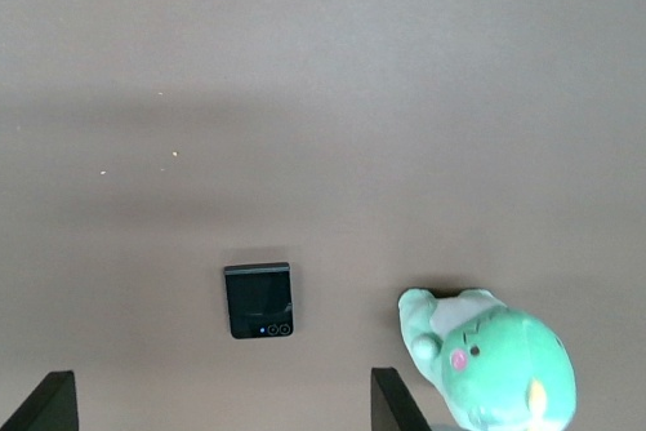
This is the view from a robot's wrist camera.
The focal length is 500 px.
Prompt: Measure the gap from the fingertips to the green soft toy @ [499, 368]. [centimeters] Tell me briefly.
Response: The distance from the fingertips to the green soft toy @ [499, 368] is 31.0 centimeters.

